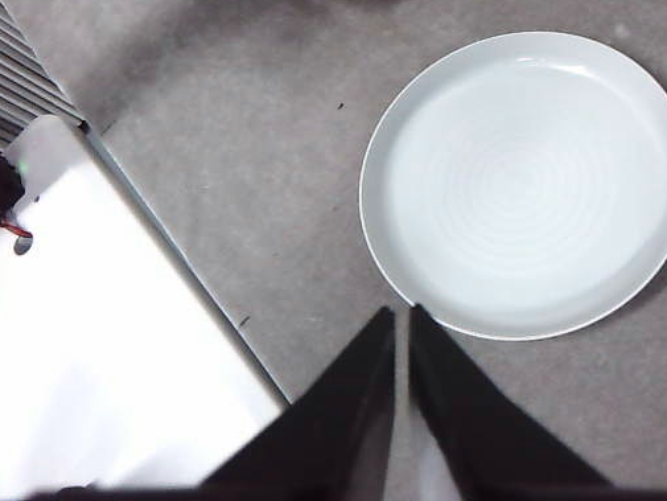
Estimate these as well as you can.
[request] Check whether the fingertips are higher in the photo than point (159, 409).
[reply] yes
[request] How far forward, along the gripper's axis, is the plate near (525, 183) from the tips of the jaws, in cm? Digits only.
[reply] 22.0
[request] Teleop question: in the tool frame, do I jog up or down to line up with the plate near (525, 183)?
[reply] down
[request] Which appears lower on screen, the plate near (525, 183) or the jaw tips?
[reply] the jaw tips
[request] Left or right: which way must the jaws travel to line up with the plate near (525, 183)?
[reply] right
